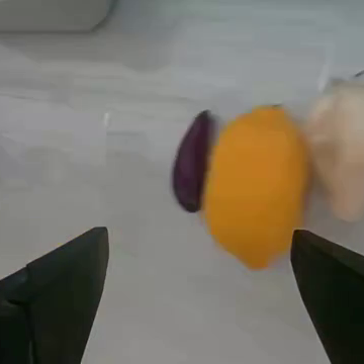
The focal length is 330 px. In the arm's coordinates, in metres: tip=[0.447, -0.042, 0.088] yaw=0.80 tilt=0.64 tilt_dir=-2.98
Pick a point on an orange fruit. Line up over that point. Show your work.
Orange fruit: pixel (254, 184)
Going straight down, the gripper lands at: (248, 225)
Error right in the picture ≈ 0.002 m
Error up in the picture ≈ 0.019 m
Picture right, in the arm's axes = (cos(yaw), sin(yaw)) = (cos(0.80), sin(0.80)) = (0.697, 0.717)
Picture up, in the arm's axes = (-sin(yaw), cos(yaw)) = (-0.717, 0.697)
Move = error right × picture right + error up × picture up = 0.002 × (0.697, 0.717) + 0.019 × (-0.717, 0.697) = (-0.012, 0.015) m
New position = tip + move = (0.447, -0.042) + (-0.012, 0.015) = (0.435, -0.027) m
Distance to move = √((-0.012)² + 0.015²) = 0.019 m
Lined up before the move (within 0.02 m)? 0.019 < 0.02, so yes
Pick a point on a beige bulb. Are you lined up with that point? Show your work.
Beige bulb: pixel (353, 144)
Going straight down, the gripper lands at: (248, 225)
Error right in the picture ≈ 0.042 m
Error up in the picture ≈ 0.036 m
Picture right, in the arm's axes = (cos(yaw), sin(yaw)) = (cos(0.80), sin(0.80)) = (0.697, 0.717)
Picture up, in the arm's axes = (-sin(yaw), cos(yaw)) = (-0.717, 0.697)
Move = error right × picture right + error up × picture up = 0.042 × (0.697, 0.717) + 0.036 × (-0.717, 0.697) = (0.003, 0.055) m
New position = tip + move = (0.447, -0.042) + (0.003, 0.055) = (0.450, 0.013) m
Distance to move = √(0.003² + 0.055²) = 0.055 m
Lined up (within 0.02 m)? 0.055 ≥ 0.02, so no
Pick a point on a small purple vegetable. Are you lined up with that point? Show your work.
Small purple vegetable: pixel (191, 175)
Going straight down, the gripper lands at: (248, 225)
Error right in the picture ≈ -0.042 m
Error up in the picture ≈ 0.025 m
Picture right, in the arm's axes = (cos(yaw), sin(yaw)) = (cos(0.80), sin(0.80)) = (0.697, 0.717)
Picture up, in the arm's axes = (-sin(yaw), cos(yaw)) = (-0.717, 0.697)
Move = error right × picture right + error up × picture up = -0.042 × (0.697, 0.717) + 0.025 × (-0.717, 0.697) = (-0.047, -0.013) m
New position = tip + move = (0.447, -0.042) + (-0.047, -0.013) = (0.400, -0.055) m
Distance to move = √((-0.047)² + (-0.013)²) = 0.049 m
Lined up (within 0.02 m)? 0.049 ≥ 0.02, so no
